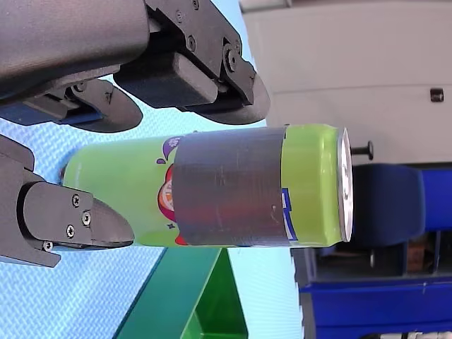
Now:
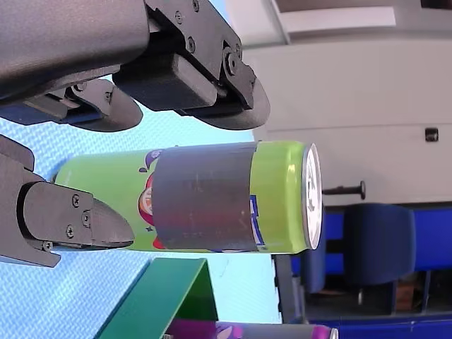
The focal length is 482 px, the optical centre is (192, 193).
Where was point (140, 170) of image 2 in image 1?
[157, 161]
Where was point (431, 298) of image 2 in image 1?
[442, 259]
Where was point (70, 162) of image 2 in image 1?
[79, 153]
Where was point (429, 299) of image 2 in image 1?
[439, 260]
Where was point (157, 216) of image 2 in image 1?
[178, 212]
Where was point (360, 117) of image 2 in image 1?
[365, 78]
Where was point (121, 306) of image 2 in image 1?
[140, 299]
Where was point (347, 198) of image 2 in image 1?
[355, 159]
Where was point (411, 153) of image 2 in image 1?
[417, 113]
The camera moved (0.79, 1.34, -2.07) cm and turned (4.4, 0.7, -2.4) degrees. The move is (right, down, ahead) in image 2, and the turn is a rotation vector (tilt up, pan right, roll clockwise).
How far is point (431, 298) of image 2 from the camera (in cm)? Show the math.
Same point in image 1: (442, 259)
Lens distortion: too large to triangulate
Estimated depth ≈ 269.8 cm
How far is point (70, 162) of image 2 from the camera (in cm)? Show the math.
Same point in image 1: (79, 153)
Lens distortion: too large to triangulate
Estimated depth ≈ 26.4 cm
